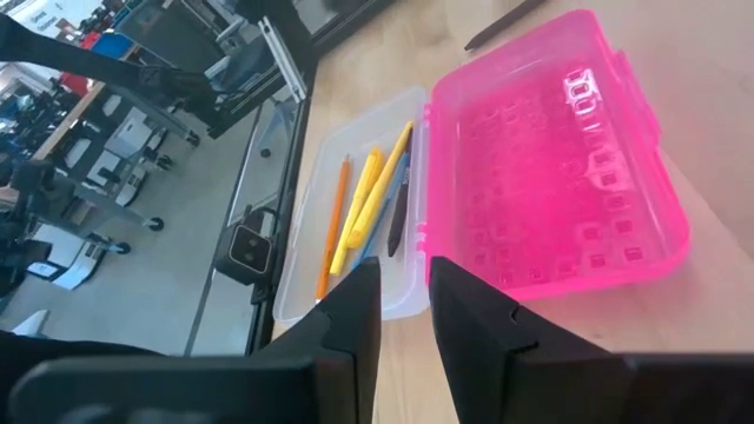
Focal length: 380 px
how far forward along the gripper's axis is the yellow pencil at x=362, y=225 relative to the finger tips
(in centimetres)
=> approx. 20.8 cm
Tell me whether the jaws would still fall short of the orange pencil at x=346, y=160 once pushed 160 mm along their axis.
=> yep
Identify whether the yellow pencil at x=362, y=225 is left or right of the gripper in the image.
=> left
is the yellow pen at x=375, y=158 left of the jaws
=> yep
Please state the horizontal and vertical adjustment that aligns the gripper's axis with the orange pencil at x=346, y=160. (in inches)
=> left by 1.7 in, down by 1.6 in
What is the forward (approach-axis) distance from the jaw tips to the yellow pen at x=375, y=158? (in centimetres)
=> approx. 27.5 cm
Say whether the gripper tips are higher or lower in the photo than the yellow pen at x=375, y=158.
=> lower
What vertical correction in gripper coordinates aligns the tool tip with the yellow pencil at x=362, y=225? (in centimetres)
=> down by 7.2 cm
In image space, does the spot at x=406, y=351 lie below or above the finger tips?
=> below
